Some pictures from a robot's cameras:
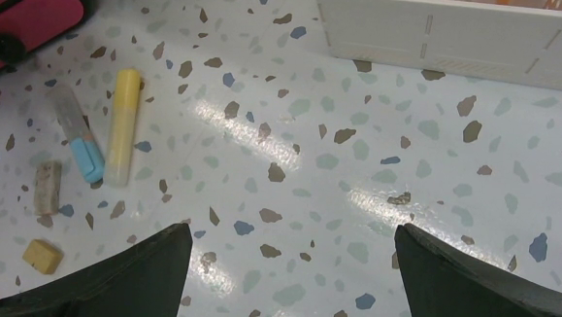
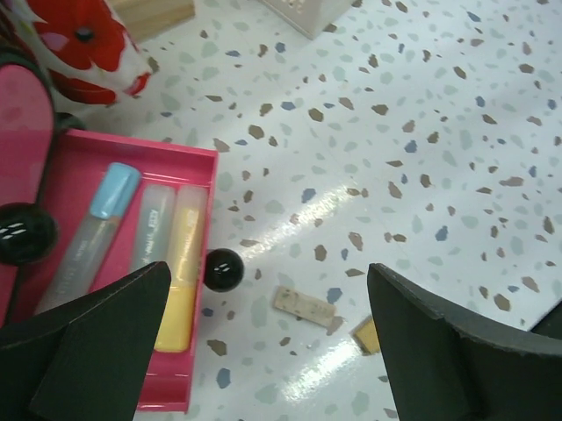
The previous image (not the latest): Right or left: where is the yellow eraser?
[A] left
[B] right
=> [A]
